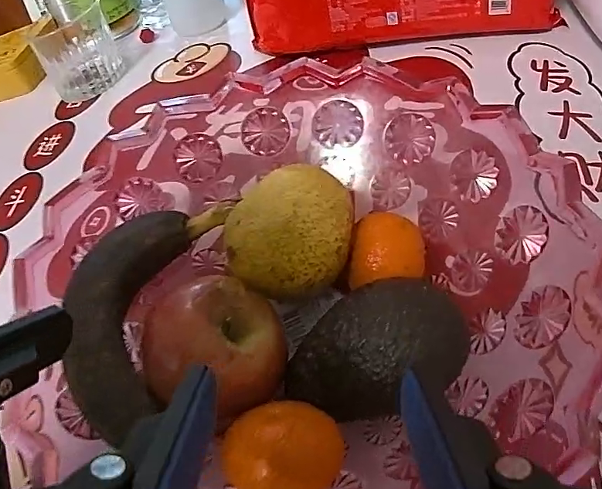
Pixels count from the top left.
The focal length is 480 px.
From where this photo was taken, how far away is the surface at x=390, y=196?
about 26.2cm
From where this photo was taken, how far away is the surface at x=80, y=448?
about 16.5cm
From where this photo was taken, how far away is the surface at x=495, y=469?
about 7.4cm
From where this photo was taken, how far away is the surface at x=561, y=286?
about 17.7cm
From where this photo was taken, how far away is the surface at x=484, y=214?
about 22.5cm
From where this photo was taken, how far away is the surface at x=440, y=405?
about 9.6cm
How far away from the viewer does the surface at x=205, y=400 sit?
about 10.6cm
